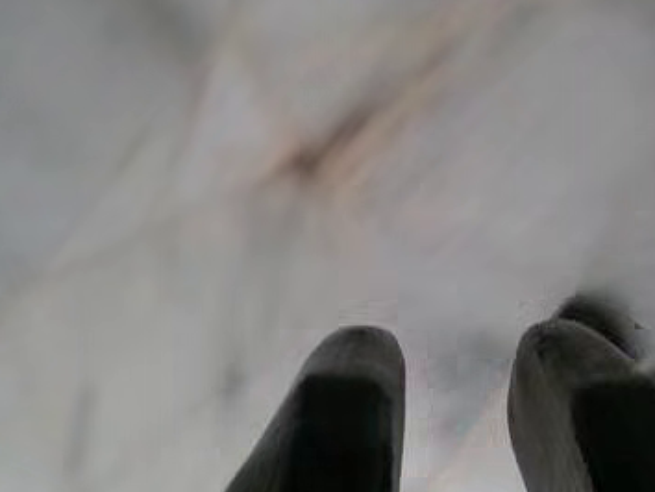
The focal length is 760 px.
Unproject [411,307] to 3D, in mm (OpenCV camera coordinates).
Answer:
(78, 58, 686)

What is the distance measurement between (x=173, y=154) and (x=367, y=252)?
0.781ft

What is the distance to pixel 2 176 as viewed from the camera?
876mm

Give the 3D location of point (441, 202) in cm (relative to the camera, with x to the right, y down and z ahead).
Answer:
(10.4, -3.9, 68.2)

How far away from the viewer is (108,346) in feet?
2.662

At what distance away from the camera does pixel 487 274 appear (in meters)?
0.666

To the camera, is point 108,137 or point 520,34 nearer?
point 520,34

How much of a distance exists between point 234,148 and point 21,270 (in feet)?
0.951

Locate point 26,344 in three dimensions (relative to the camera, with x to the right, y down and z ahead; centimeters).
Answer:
(-32.8, 11.0, 84.9)

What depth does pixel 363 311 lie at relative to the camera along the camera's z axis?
0.699m

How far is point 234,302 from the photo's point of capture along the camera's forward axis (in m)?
0.749

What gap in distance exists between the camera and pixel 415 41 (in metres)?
0.698

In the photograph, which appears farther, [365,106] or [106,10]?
[106,10]

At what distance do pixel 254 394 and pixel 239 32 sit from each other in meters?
0.363

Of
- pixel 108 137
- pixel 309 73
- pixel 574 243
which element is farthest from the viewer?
pixel 108 137

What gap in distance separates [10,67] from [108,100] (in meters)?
0.134

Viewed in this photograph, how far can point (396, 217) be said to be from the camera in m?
0.694

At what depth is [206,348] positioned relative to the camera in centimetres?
76.0

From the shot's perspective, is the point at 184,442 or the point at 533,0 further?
the point at 184,442

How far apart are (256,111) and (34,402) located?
404mm

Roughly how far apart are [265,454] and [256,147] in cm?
68.0

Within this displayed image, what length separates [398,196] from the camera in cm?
69.4

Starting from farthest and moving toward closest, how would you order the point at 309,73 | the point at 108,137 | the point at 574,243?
the point at 108,137, the point at 309,73, the point at 574,243
